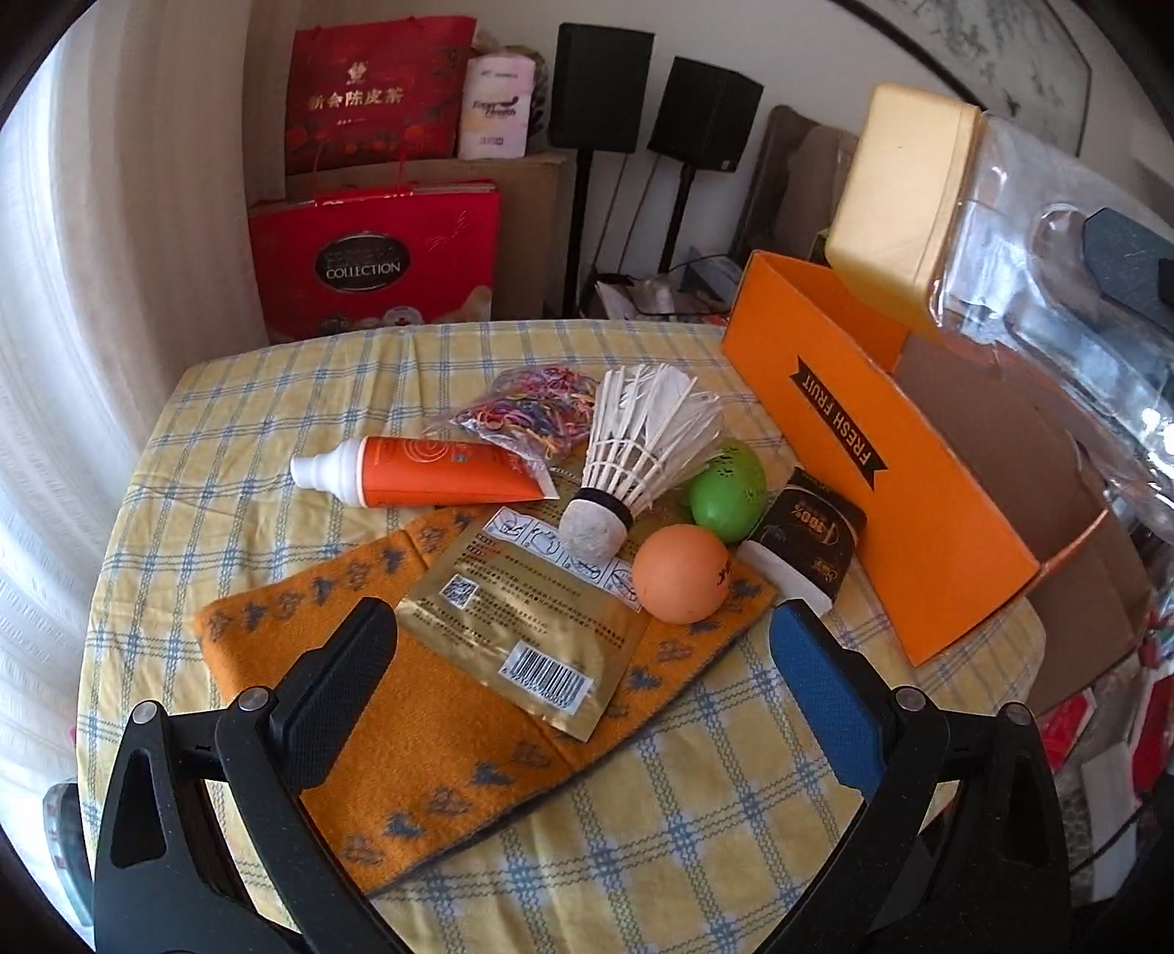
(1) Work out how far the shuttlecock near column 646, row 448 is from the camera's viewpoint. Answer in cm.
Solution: Approximately 17.9 cm
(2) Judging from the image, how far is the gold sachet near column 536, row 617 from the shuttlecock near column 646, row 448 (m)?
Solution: Approximately 0.079 m
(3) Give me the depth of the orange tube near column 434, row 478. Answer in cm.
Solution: Approximately 18.9 cm
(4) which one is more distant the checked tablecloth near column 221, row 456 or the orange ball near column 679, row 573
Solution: The checked tablecloth
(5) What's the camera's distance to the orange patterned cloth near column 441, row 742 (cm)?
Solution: Approximately 12.5 cm
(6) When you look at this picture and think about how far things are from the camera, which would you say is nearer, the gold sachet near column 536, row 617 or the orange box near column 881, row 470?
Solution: The gold sachet
